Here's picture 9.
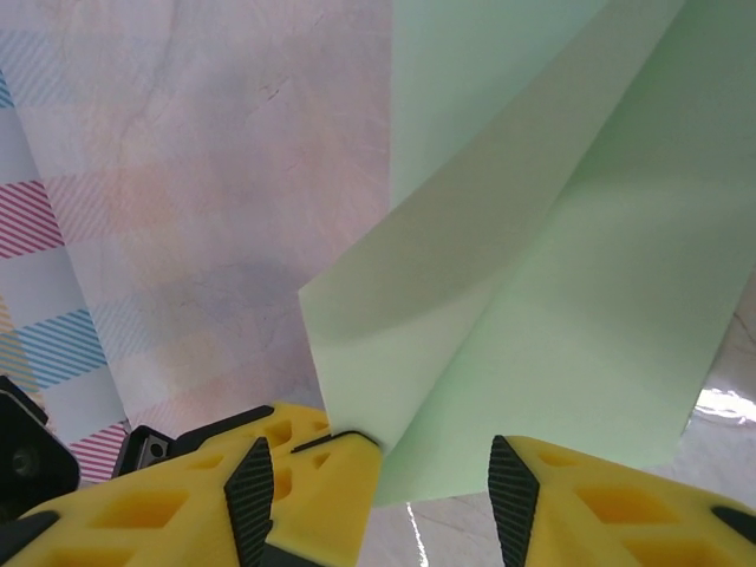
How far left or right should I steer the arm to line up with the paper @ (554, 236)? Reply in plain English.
Lining my fingers up with the paper @ (554, 236) takes a sideways move of 43 millimetres right.

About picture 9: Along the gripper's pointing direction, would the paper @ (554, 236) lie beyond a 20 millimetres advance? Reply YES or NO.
YES

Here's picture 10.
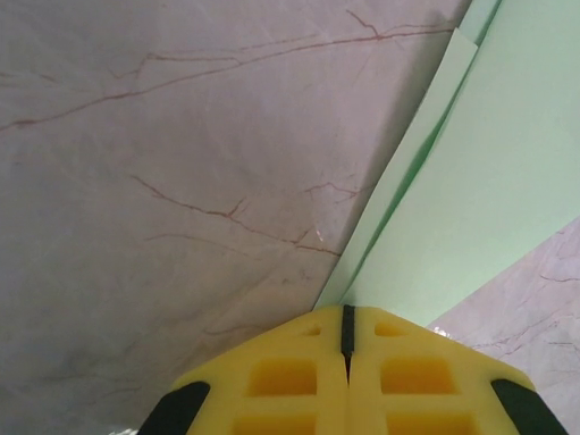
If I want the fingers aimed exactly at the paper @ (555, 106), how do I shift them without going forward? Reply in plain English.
The in-plane displacement between the gripper axis and the paper @ (555, 106) amounts to 53 millimetres right and 36 millimetres up.

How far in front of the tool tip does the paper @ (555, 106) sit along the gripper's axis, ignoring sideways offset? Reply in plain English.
For the fingertips to be even with the paper @ (555, 106), the arm must advance 39 millimetres.

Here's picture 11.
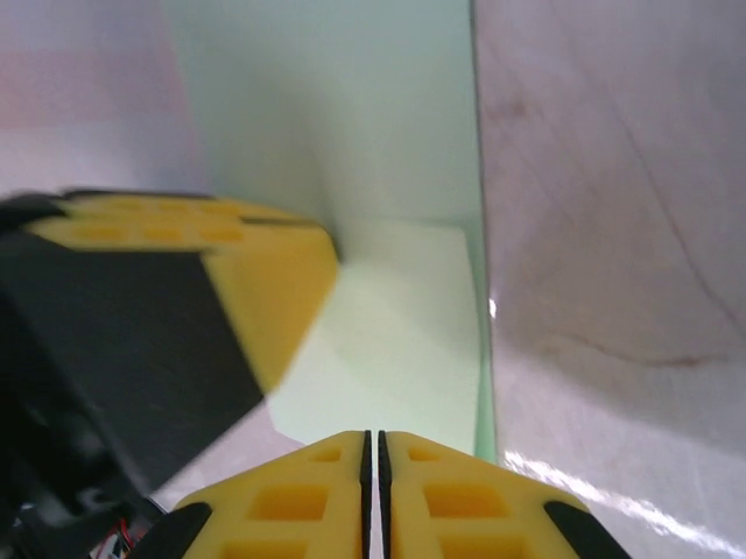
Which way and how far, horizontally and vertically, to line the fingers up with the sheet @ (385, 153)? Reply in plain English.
The horizontal and vertical correction to target the sheet @ (385, 153) is 2 millimetres right and 53 millimetres up.

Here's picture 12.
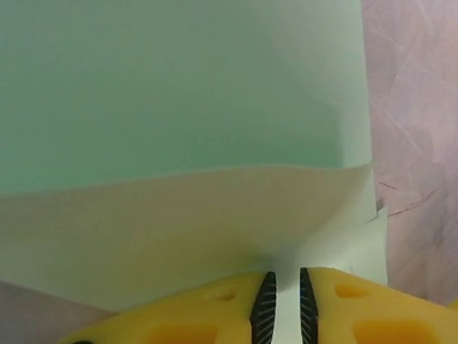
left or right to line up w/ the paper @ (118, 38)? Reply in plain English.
With respect to the fingers, the paper @ (118, 38) is located on the left.

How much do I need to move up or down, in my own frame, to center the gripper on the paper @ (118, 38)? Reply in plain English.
In the gripper's frame, the paper @ (118, 38) sits relative to its pointing line, up or down, at 55 millimetres up.

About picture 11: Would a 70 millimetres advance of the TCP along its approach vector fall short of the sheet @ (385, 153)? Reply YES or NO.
NO

